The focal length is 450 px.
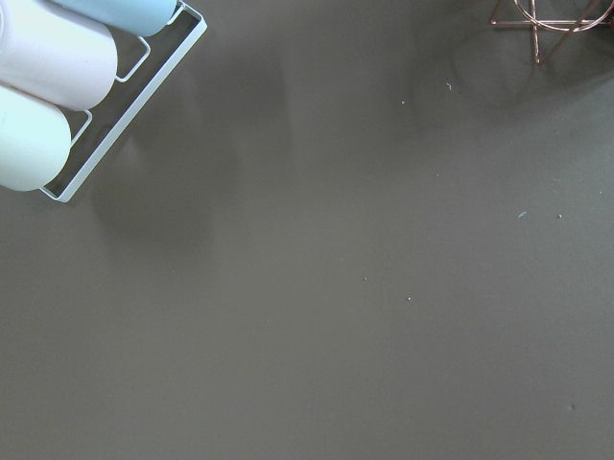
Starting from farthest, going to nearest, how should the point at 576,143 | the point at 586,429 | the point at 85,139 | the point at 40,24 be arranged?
the point at 85,139 > the point at 576,143 > the point at 586,429 > the point at 40,24

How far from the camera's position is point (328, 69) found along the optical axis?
0.433 m

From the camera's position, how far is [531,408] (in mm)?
380

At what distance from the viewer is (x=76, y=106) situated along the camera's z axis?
353 mm

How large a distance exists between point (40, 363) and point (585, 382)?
0.488m

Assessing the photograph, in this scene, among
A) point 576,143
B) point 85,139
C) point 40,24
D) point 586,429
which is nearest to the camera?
point 40,24

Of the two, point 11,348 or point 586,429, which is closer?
point 586,429

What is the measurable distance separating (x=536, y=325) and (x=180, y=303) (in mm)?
319

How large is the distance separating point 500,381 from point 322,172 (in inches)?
9.54

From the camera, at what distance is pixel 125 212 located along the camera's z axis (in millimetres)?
429

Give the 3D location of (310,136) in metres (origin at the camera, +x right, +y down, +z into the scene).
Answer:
(0.003, -0.092, 0.426)

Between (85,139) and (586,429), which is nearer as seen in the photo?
(586,429)

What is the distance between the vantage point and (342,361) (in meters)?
0.397

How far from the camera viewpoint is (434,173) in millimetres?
413

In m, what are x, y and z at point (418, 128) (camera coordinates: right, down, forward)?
(0.105, -0.098, 0.419)

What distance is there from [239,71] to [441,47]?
0.197 metres

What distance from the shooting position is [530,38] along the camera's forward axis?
1.388 ft

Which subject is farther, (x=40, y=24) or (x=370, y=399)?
(x=370, y=399)

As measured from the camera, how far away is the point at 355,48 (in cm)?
43.4

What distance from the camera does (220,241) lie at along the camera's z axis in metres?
0.419

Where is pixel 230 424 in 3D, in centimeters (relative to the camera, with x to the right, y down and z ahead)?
(-6.8, 17.0, 39.6)

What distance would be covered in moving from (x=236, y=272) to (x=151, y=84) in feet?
0.663

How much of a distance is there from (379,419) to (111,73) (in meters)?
0.361
